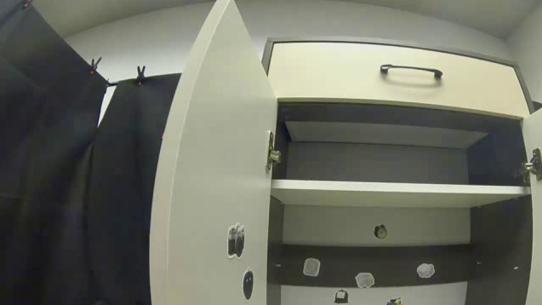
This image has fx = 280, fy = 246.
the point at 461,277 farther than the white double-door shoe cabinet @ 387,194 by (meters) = 0.10
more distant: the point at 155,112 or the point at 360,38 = point at 155,112
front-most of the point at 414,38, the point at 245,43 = point at 245,43
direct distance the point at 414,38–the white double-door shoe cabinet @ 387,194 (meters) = 1.67
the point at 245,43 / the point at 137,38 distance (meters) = 1.92
